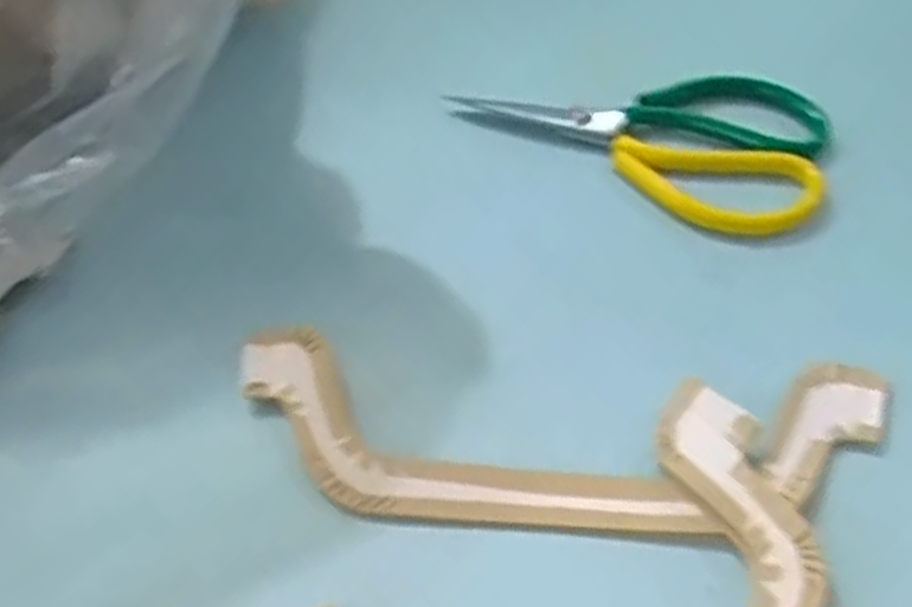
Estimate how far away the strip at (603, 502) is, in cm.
38.5
